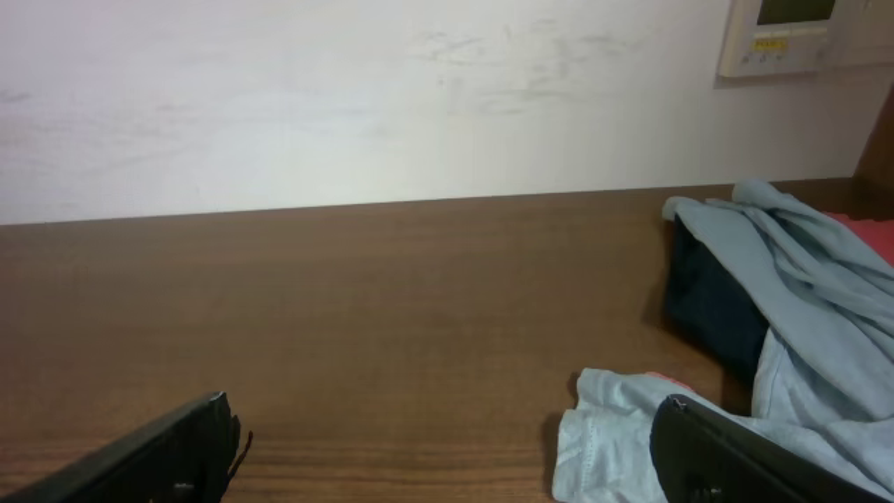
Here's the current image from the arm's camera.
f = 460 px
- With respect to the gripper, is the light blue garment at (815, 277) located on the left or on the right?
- Right.
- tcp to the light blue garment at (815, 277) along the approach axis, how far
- About 24.7 centimeters.
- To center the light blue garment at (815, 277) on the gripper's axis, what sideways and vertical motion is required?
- Right 29.6 centimeters, then down 9.7 centimeters.
